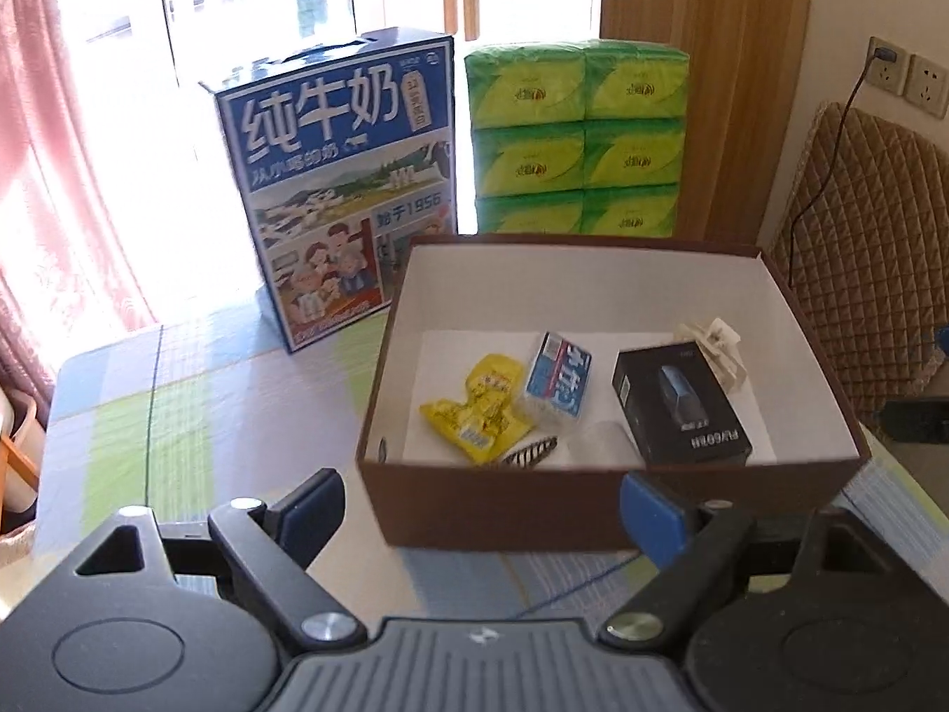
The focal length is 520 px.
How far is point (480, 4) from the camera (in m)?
0.774
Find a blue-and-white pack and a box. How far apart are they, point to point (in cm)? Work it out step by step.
Blue-and-white pack: at (554, 392), depth ≈ 43.4 cm
Box: at (340, 139), depth ≈ 42.0 cm
Offset in the image plane ≈ 28.8 cm
Depth offset = 43.4 − 42.0 = 1.4 cm
Total distance = √(offset in the image plane² + depth offset²) = √(28.8² + 1.4²) = 28.8 cm
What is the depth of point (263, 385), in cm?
49.3
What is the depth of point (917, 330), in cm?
64.8
